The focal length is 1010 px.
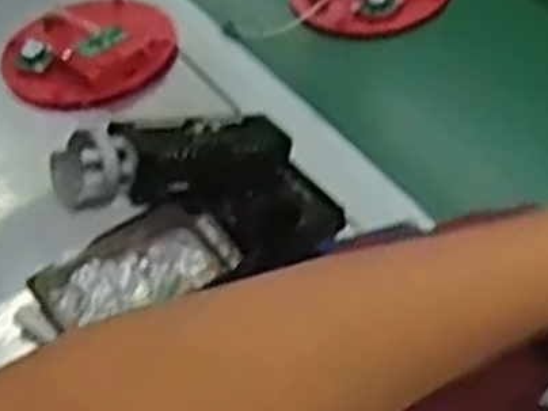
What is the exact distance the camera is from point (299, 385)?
0.349 metres

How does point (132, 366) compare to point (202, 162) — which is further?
point (202, 162)

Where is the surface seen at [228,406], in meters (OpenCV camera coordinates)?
(-0.015, 0.067, 0.343)

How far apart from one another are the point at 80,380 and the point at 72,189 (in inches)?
8.53

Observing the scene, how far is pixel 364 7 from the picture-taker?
0.752 meters

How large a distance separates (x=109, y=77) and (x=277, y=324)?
16.83 inches

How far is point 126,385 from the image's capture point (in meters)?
0.324

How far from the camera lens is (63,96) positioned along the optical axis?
2.426 ft

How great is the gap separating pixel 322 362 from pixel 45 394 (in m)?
0.089

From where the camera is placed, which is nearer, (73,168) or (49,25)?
(73,168)

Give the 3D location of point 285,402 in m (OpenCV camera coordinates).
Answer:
(0.004, 0.068, 0.350)

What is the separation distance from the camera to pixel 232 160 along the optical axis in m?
0.556

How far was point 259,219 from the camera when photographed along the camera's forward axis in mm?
578

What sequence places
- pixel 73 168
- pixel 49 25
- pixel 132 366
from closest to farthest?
pixel 132 366, pixel 73 168, pixel 49 25

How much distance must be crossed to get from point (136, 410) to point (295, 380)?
0.176 feet

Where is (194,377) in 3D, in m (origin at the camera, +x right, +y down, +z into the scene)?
(-0.025, 0.056, 0.334)

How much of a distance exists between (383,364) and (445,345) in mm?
23

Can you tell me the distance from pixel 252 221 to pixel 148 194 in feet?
0.252

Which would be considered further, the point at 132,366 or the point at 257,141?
the point at 257,141

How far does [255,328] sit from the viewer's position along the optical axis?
0.338 meters

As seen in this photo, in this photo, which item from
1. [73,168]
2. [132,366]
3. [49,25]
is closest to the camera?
[132,366]

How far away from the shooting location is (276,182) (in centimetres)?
57.1

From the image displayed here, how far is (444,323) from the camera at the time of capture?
34.9 cm
